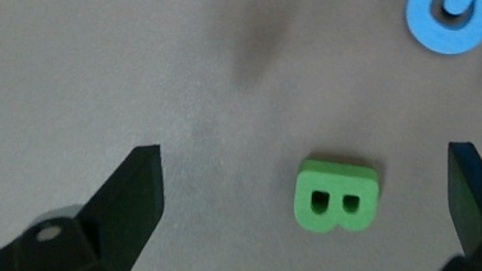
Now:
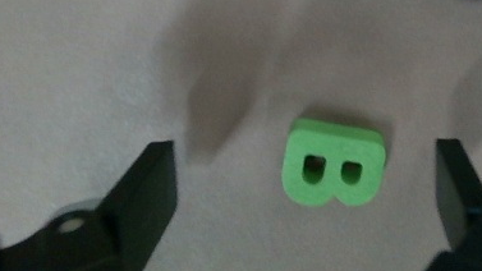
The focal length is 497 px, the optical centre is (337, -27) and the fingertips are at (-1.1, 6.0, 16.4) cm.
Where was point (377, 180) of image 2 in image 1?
[373, 209]
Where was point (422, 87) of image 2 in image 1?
[407, 130]
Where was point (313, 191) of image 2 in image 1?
[320, 219]
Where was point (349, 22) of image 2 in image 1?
[343, 79]
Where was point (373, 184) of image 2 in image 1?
[370, 213]
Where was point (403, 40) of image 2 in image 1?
[388, 93]
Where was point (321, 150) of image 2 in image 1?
[325, 186]
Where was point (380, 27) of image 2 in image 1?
[368, 83]
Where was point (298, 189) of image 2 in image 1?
[308, 219]
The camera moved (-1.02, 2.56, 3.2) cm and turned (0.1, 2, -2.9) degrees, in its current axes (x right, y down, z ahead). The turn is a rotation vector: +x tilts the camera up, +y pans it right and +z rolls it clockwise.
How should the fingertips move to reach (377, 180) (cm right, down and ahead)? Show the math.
Same point in image 1: (373, 209)
Lens distortion: small
Corrected for the turn = (373, 209) rotated by (-0.1, -2, 2.9) degrees = (344, 211)
Disparity in x = 344 - 377 = -33 px
Pixels from centre = 344 - 337 = 7 px
Depth = (focal length × move right - pixels from centre × move ahead) / disparity = (497 × (-1.02) - 7 × 3.2) / (-33) = (-506.94 - 22.4) / (-33) = -529.34 / (-33) = 16.0 cm
Right of the camera = (x - centre x) × depth / focal length = (377 - 337) × 16.0 / 497 = 1.3 cm
Down from the camera = (y - centre y) × depth / focal length = (180 - (-27)) × 16.0 / 497 = 6.7 cm
Offset = (right, down, depth) - fingertips = (1.3, 6.7, 16.0) - (-1.1, 6.0, 16.4) = (2.4, 0.7, -0.4) cm
Would closing now pinch that exact spot? maybe
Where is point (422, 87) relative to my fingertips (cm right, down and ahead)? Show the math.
Same point in image 1: (407, 130)
Lens distortion: small
Corrected for the turn = (407, 130) rotated by (-0.1, -2, 2.9) degrees = (381, 133)
Disparity in y = 133 - 87 = 46 px
Pixels from centre = 133 - (-27) = 160 px
Depth = (focal length × move down - pixels from centre × move ahead) / disparity = (497 × 2.56 - 160 × 3.2) / 46 = (1272.32 - 512) / 46 = 760.32 / 46 = 16.5 cm
Right of the camera = (x - centre x) × depth / focal length = (422 - 337) × 16.5 / 497 = 2.8 cm
Down from the camera = (y - centre y) × depth / focal length = (87 - (-27)) × 16.5 / 497 = 3.8 cm
Offset = (right, down, depth) - fingertips = (2.8, 3.8, 16.5) - (-1.1, 6.0, 16.4) = (3.9, -2.2, 0.1) cm
Would closing now pinch that exact spot? no
